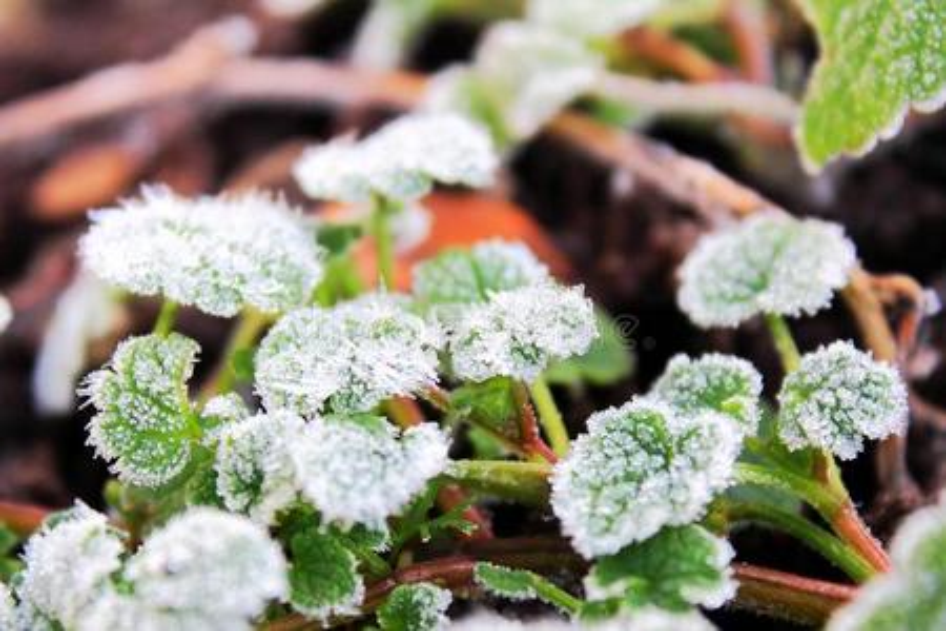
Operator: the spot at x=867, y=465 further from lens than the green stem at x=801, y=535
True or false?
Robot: true
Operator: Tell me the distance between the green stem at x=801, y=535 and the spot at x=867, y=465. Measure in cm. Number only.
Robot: 3.7
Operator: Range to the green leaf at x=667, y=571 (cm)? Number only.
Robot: 17.2
